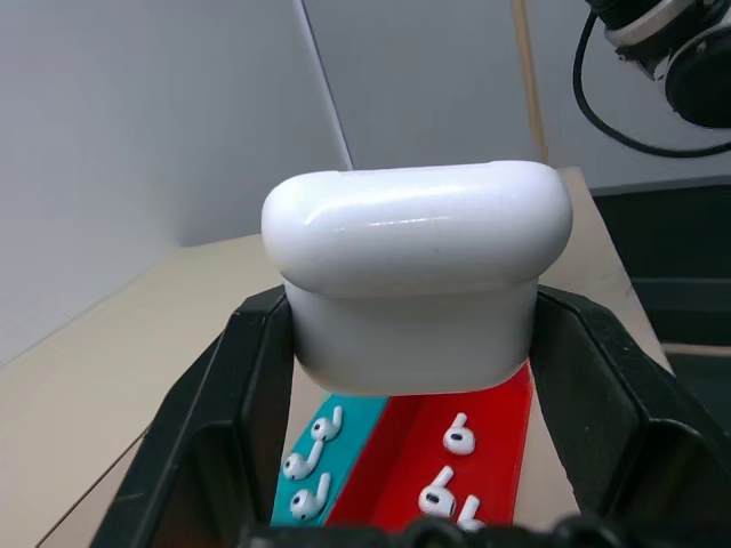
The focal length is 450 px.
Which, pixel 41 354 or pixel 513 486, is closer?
pixel 513 486

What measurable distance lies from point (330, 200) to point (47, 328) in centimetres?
74.1

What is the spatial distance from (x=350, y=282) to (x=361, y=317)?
0.039 feet

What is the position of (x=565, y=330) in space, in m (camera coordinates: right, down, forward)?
(0.036, 0.010, 0.080)

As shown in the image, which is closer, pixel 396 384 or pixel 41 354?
pixel 396 384

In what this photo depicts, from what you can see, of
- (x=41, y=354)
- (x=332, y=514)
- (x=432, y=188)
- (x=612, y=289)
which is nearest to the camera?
(x=432, y=188)

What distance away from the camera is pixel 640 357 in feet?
0.219

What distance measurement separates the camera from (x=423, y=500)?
0.220 meters

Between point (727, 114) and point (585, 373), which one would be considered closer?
point (585, 373)

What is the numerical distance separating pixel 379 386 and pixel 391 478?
175 mm

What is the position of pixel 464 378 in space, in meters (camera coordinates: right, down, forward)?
(0.020, 0.021, 0.092)

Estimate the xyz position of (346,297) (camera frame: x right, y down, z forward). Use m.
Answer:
(-0.003, 0.004, 0.078)

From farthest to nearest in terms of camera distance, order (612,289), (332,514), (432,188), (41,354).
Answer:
1. (41,354)
2. (612,289)
3. (332,514)
4. (432,188)

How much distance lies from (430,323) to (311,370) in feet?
0.087

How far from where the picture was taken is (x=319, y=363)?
0.090 meters

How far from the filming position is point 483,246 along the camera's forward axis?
70 mm

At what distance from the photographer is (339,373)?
0.090 meters

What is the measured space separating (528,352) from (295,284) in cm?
5.1

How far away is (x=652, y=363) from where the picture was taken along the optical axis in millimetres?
66

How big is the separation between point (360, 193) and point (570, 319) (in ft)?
0.140

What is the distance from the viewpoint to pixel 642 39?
0.264 meters

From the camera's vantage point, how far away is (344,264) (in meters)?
0.072

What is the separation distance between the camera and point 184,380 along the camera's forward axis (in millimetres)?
67
